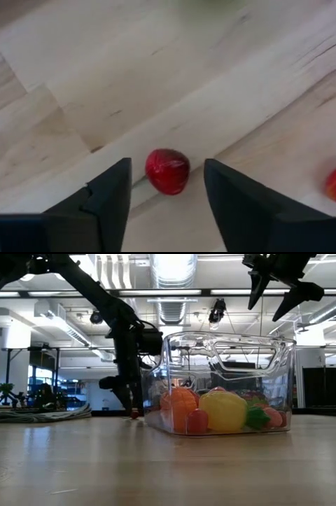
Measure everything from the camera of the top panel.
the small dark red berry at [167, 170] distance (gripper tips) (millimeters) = 4
